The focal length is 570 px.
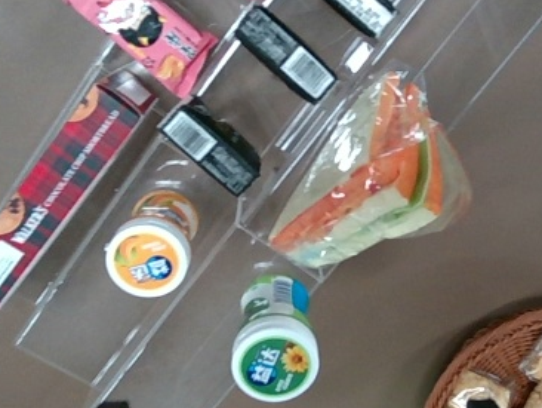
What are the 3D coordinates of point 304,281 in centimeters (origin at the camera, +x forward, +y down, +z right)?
(43.7, 5.9, 2.6)

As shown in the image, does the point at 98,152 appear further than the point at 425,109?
Yes

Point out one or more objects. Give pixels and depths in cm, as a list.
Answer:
- sandwich [369,180]: 30.7 cm

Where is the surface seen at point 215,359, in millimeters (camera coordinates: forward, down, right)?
(457, 123, -43)

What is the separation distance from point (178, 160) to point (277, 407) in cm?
30.7

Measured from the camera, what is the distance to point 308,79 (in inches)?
15.31

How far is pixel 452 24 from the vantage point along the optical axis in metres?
0.514

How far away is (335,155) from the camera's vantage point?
0.358 meters

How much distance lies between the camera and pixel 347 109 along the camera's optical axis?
1.272 feet

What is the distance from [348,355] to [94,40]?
408 mm

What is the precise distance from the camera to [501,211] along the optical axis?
0.572 m

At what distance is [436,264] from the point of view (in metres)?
0.592

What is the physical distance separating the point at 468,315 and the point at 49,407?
47.1 centimetres

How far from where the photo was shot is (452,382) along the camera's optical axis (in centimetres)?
57.3

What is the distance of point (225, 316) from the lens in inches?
17.50

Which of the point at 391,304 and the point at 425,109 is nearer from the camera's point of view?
the point at 425,109

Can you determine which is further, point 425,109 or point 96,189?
point 96,189

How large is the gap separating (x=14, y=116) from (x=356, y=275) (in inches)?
14.22
